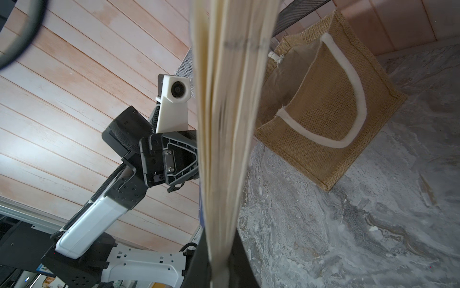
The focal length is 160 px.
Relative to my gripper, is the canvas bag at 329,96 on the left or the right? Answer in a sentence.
Pretty sure it's right.
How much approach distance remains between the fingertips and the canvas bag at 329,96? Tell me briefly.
Roughly 26.6 centimetres.
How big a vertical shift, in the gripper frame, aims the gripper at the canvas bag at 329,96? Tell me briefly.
Estimate: 2.0 centimetres up.
